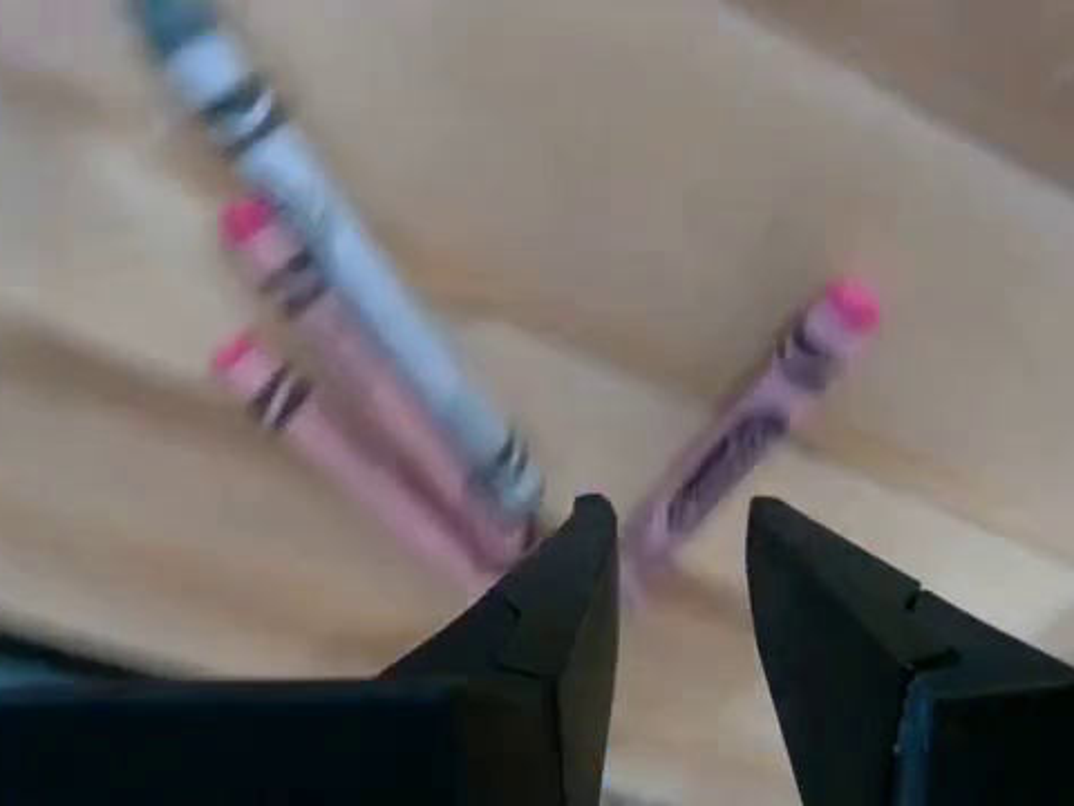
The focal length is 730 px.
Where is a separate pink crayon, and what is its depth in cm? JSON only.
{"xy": [757, 415], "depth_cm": 11.5}
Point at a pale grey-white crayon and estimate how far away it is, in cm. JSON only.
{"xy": [345, 294], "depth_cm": 10.2}
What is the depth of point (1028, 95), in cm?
8.5
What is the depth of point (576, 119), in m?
0.090
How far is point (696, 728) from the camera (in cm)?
17.6
